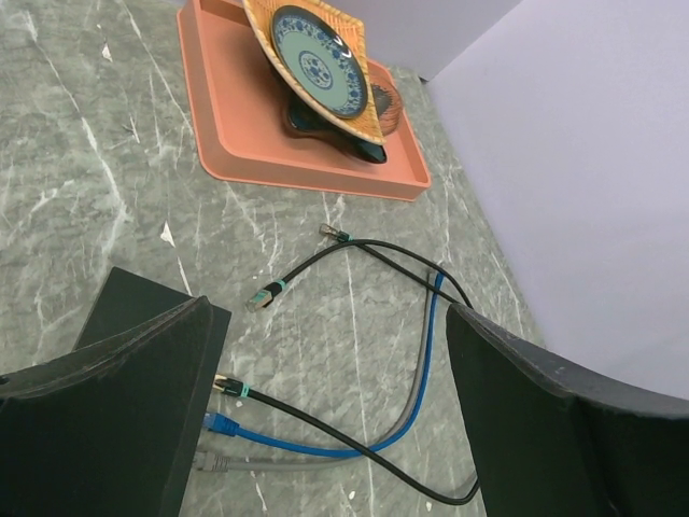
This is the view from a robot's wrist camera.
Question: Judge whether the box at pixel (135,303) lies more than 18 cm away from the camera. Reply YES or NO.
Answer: YES

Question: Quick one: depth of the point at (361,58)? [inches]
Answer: ~22.3 in

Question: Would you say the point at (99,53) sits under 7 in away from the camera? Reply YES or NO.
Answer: NO

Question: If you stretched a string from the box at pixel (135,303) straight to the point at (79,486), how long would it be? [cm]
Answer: ~25.7 cm

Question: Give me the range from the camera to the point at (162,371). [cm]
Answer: ~11.2 cm

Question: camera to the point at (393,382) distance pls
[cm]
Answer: ~48.2 cm

